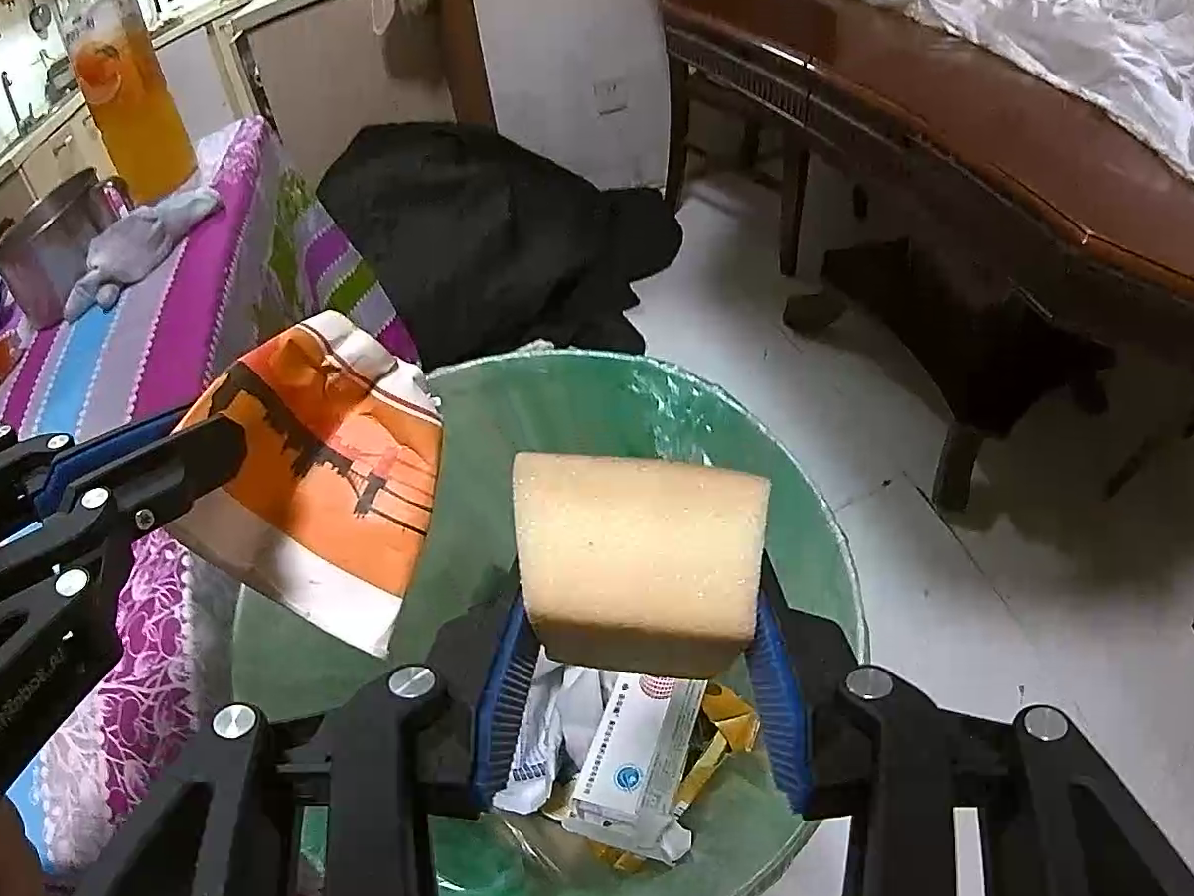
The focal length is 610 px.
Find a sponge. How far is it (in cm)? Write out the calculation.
Location: (640, 555)
Edges: (519, 554), (758, 578)
Size in the image = sqrt((758 - 519)^2 + (578 - 554)^2) = 240 px
Real size: about 4.1 cm
Depth = focal length * real size / size in the image = 610 * 4.1 / 240 = 10.4 cm
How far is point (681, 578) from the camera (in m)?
0.099
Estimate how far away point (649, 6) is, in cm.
130.2
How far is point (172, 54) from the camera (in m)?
1.849
